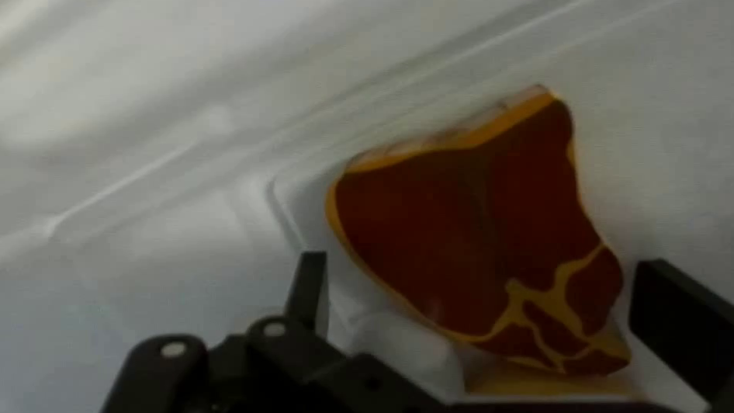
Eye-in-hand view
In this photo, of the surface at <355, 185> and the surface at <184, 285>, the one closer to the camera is the surface at <355, 185>.
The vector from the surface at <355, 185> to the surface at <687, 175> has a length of 8.4 cm.
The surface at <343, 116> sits 15.6 cm from the camera.
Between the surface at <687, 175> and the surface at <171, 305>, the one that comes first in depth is the surface at <687, 175>.
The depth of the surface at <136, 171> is 17.6 cm.
